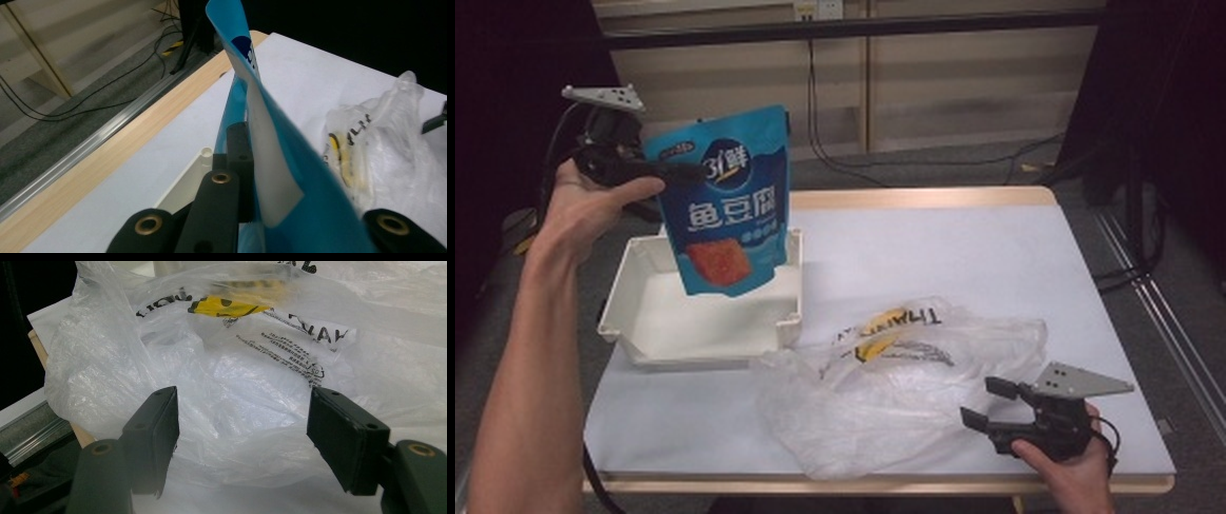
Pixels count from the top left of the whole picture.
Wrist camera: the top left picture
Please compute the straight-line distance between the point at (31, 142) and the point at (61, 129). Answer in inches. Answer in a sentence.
The straight-line distance between the point at (31, 142) and the point at (61, 129) is 6.0 inches.
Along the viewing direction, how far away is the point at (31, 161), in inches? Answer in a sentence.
The point at (31, 161) appears at a camera distance of 44.5 inches.
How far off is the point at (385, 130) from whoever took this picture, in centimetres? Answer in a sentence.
In this image, the depth of the point at (385, 130) is roughly 44.2 centimetres.
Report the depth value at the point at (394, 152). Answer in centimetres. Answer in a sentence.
Looking through the camera, the point at (394, 152) is about 43.5 centimetres away.
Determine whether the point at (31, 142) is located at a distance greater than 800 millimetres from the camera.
Yes.
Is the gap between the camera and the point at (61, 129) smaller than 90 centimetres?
No.
